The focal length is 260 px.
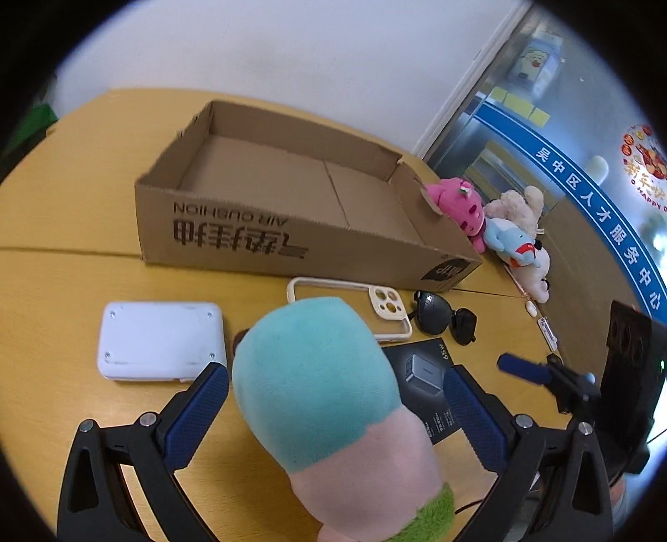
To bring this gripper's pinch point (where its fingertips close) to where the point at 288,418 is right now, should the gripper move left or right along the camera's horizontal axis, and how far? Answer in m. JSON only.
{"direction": "left", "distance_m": 0.020}

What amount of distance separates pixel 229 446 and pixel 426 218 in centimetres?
45.8

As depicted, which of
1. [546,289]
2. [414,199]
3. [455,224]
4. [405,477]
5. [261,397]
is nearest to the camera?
[405,477]

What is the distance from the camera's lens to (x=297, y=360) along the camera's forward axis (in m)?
0.11

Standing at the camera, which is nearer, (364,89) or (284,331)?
(284,331)

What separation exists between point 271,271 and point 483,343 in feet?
1.12

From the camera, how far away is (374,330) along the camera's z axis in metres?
0.28

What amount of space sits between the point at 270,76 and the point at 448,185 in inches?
27.23

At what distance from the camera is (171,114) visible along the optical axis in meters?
0.40

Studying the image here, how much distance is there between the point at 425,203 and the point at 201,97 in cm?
72.0

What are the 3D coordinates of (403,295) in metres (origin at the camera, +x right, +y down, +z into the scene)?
(0.094, 0.010, 0.338)

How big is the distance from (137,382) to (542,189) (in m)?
1.05

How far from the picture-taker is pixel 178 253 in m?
0.21

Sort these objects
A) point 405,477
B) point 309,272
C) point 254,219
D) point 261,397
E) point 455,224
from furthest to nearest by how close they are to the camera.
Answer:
1. point 455,224
2. point 309,272
3. point 254,219
4. point 261,397
5. point 405,477

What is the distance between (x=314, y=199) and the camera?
0.38m

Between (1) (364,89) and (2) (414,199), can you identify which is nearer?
(2) (414,199)

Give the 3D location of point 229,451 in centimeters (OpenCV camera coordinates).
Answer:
(-7.6, 11.8, 14.7)

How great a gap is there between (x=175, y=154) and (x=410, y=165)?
839 mm

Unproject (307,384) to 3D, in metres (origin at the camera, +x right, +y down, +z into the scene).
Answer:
(-0.012, 0.042, 0.107)

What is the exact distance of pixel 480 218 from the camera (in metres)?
0.54

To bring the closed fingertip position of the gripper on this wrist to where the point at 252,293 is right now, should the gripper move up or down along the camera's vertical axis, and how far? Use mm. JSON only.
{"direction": "up", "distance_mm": 30}

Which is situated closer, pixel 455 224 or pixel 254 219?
pixel 254 219

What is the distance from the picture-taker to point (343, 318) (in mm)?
131

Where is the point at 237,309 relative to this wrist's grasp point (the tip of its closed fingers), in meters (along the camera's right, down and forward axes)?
(-0.088, -0.015, 0.092)

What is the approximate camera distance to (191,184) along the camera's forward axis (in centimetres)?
28.4

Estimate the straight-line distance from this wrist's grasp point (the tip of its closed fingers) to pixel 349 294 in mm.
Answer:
167

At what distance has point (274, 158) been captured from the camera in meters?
0.42
